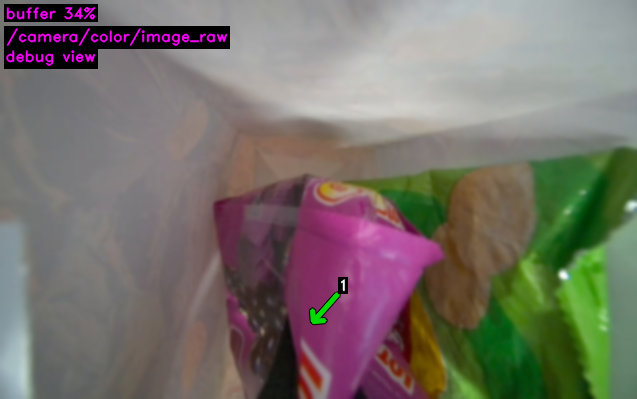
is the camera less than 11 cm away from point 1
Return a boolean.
True
